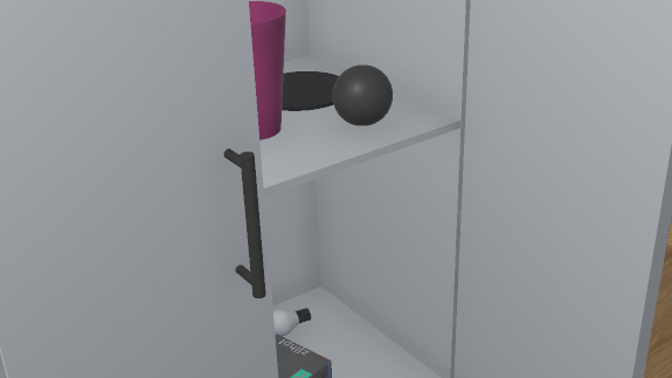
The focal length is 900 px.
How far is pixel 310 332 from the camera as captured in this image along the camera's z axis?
43.24 inches

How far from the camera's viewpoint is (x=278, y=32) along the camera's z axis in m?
0.795

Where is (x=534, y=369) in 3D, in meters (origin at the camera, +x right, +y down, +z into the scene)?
(0.191, 0.173, 0.869)

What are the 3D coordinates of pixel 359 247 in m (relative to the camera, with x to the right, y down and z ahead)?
(0.028, 0.070, 1.080)

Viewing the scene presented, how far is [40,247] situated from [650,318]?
47.9 cm

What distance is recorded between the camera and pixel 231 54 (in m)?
0.666

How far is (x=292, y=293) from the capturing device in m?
1.164

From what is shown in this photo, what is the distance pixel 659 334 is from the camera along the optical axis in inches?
42.99

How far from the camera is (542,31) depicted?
74.1 centimetres

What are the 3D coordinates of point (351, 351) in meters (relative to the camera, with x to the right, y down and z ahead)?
(0.018, 0.193, 1.063)

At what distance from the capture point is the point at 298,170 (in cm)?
77.7

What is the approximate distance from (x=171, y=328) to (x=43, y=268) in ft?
0.424

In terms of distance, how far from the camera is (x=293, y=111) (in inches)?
35.19

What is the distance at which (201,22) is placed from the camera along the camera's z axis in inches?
25.26
